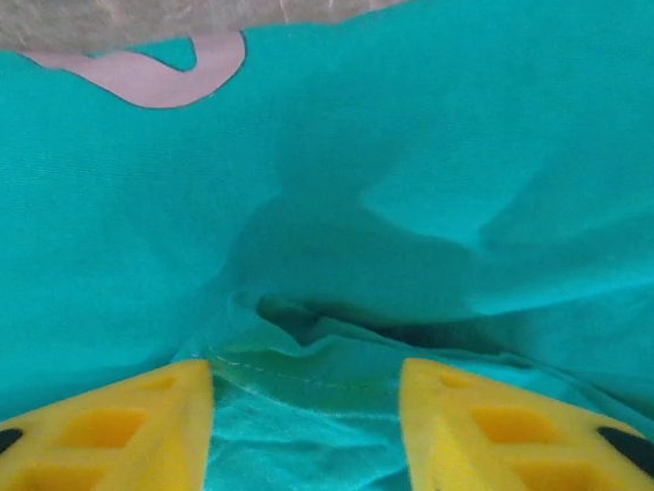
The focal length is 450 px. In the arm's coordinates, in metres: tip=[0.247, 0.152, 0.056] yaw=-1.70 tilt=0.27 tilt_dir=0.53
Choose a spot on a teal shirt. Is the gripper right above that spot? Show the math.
Teal shirt: at (313, 352)
Going straight down, the gripper lands at: (315, 349)
Error right in the picture ≈ 0.000 m
Error up in the picture ≈ -0.001 m
Picture right, in the arm's axes = (cos(yaw), sin(yaw)) = (cos(-1.70), sin(-1.70)) = (-0.129, -0.992)
Picture up, in the arm's axes = (-sin(yaw), cos(yaw)) = (0.992, -0.129)
Move = error right × picture right + error up × picture up = 0.000 × (-0.129, -0.992) + (-0.001) × (0.992, -0.129) = (-0.001, 0.000) m
New position = tip + move = (0.247, 0.152) + (-0.001, 0.000) = (0.246, 0.152) m
Length of the move = √((-0.001)² + 0.000²) = 0.001 m
Lined up (within 0.02 m)? 0.001 < 0.02, so yes
